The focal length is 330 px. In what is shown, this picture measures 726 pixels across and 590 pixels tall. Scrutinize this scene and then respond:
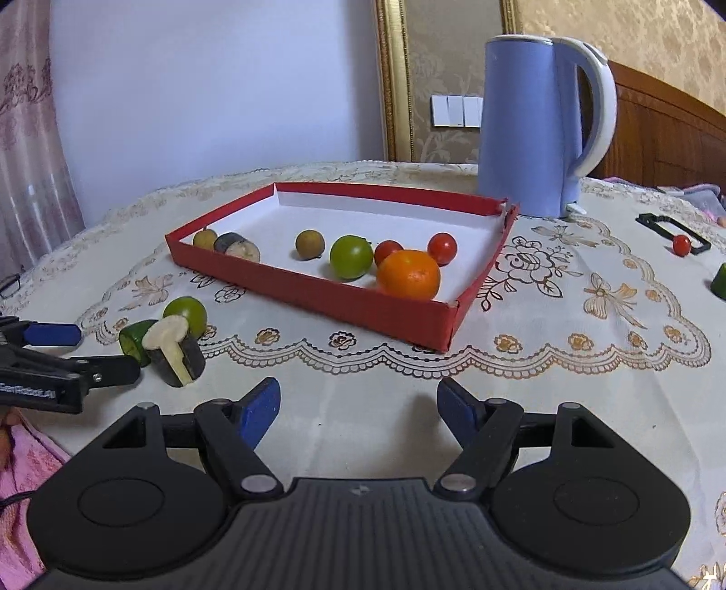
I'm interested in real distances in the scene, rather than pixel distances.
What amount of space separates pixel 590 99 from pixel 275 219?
3.294ft

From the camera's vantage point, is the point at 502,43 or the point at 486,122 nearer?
the point at 502,43

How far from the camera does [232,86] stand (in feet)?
2.70

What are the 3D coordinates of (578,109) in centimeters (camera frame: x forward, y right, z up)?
(29.1, 26.0, 22.8)

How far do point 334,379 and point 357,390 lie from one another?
0.02 meters

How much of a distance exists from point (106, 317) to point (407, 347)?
28.0 centimetres

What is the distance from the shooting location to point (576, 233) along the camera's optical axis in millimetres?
323

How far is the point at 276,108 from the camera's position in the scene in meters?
0.87

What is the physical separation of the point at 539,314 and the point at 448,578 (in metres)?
0.22

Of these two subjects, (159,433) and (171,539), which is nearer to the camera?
(171,539)

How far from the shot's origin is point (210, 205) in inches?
20.53

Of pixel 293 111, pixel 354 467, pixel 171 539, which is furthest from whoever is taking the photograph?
pixel 293 111

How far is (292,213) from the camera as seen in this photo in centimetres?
41.9

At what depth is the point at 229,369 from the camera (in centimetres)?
20.0

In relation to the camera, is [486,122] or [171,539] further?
[486,122]

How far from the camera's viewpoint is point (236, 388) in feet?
0.61

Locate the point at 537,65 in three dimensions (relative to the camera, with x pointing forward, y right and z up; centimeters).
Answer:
(27.5, 20.3, 26.8)

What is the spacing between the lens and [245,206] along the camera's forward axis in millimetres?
410

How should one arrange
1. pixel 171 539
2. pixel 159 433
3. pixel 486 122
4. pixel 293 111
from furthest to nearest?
pixel 293 111, pixel 486 122, pixel 159 433, pixel 171 539

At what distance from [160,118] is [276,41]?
0.45 meters

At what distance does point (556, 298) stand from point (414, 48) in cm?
81.1

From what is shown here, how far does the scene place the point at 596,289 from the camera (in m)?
0.23

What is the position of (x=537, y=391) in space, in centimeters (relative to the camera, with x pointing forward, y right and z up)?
(16.2, 9.7, -4.8)
